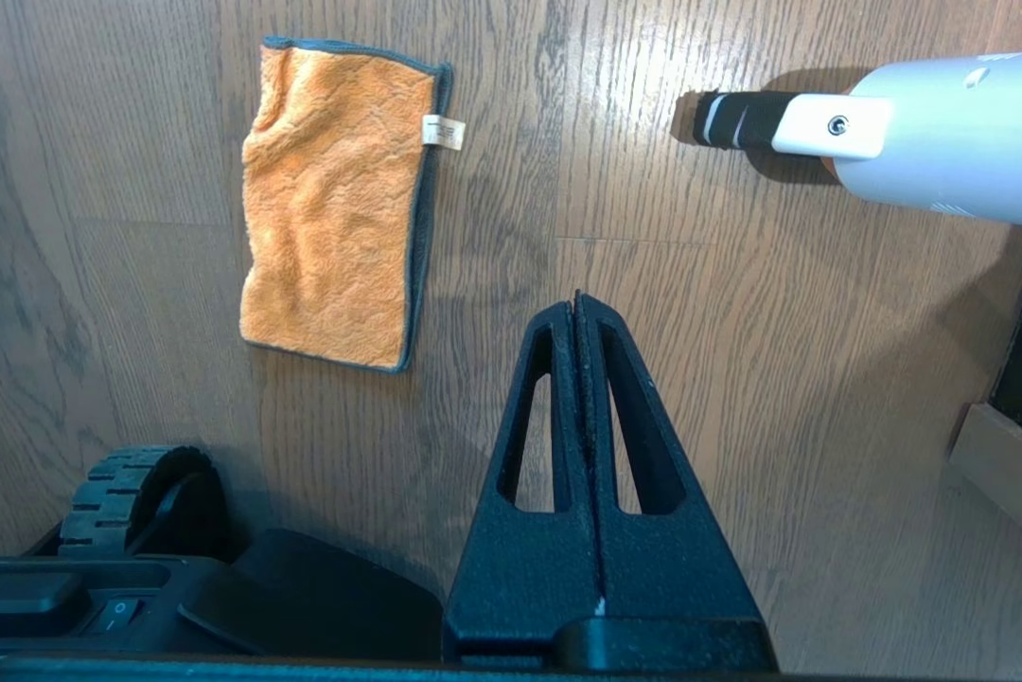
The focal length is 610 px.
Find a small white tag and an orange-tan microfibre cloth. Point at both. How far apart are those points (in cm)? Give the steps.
Small white tag: at (440, 129), depth ≈ 43.6 cm
Orange-tan microfibre cloth: at (339, 162), depth ≈ 44.6 cm
Gap in the image plane ≈ 7.8 cm
Depth gap = 44.6 - 43.6 = 1.0 cm
Straight-line distance = sqrt(gap in the image plane^2 + depth gap^2) = sqrt(7.8^2 + 1.0^2) = 7.9 cm
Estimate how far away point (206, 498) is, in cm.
52.9
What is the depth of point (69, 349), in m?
0.517
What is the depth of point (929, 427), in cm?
53.3
